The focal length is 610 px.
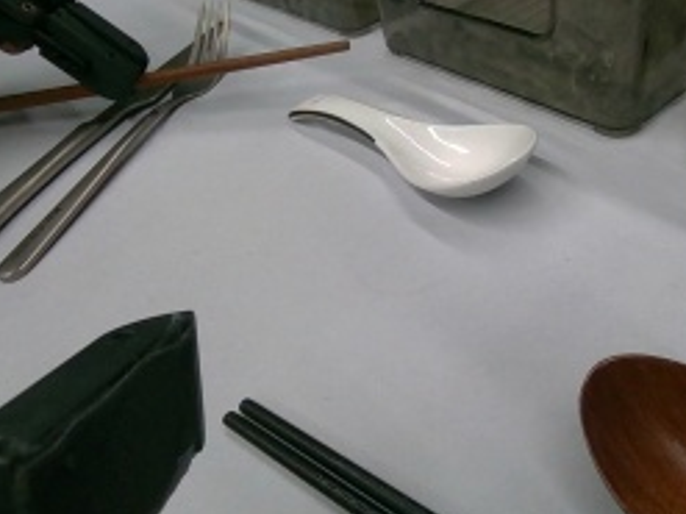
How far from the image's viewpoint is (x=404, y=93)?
283 millimetres

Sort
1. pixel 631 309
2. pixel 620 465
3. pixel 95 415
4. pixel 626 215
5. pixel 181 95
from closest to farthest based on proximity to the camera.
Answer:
pixel 95 415, pixel 620 465, pixel 631 309, pixel 626 215, pixel 181 95

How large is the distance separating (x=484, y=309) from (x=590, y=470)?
0.058 metres

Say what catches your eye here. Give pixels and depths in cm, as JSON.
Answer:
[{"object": "white ceramic spoon", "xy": [437, 148], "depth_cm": 22.4}, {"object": "brown chopstick", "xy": [243, 62], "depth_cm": 31.7}]

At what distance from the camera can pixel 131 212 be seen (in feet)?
0.873

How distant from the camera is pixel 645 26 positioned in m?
0.194

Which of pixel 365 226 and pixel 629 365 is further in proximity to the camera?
pixel 365 226

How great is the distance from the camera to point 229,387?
182 mm

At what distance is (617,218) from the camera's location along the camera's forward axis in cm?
19.0

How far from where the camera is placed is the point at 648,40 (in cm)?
19.8

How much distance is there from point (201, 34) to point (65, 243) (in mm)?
178

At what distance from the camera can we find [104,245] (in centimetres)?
25.3

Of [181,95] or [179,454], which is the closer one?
[179,454]

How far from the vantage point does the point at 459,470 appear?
142 millimetres

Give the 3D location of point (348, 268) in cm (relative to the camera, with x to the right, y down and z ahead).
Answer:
(0.3, 0.4, 20.6)

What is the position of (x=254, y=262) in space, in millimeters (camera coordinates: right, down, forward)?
(-31, 2, 221)

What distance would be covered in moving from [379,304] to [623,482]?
3.61 inches
